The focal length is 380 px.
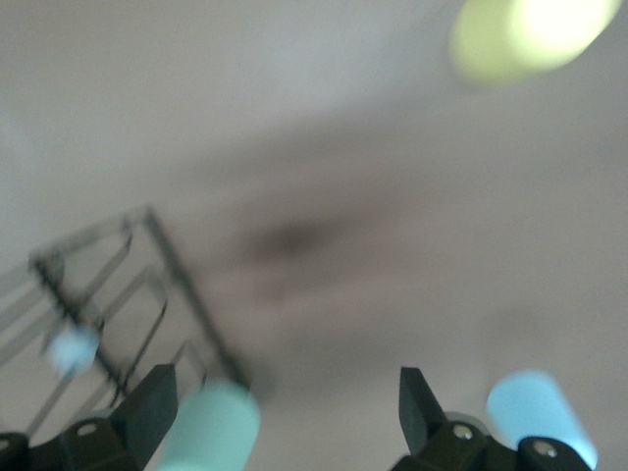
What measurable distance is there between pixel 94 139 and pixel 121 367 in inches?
9.56

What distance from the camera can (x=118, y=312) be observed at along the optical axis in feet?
1.275

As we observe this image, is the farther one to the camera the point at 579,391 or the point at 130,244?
the point at 579,391

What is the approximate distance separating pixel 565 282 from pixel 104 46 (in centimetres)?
46.2

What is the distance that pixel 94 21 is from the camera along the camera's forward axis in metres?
0.299

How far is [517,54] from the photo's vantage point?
23.1 cm

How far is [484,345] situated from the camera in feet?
1.282

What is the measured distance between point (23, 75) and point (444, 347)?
459 mm

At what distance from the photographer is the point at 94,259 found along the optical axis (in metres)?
0.369

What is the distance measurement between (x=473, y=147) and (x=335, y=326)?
21.3 cm

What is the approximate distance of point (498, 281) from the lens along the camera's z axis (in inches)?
14.39

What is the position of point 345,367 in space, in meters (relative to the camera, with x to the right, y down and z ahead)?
(0.031, 0.139, 0.404)

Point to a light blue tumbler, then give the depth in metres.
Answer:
[540, 412], 0.368 metres

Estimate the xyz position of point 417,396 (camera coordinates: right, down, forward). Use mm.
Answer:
(33, 52, 123)

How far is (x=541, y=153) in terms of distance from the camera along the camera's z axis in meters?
0.325

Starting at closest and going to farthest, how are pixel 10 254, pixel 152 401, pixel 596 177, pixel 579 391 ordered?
1. pixel 152 401
2. pixel 596 177
3. pixel 10 254
4. pixel 579 391

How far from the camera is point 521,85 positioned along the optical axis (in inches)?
12.11

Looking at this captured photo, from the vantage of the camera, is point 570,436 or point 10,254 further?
point 10,254
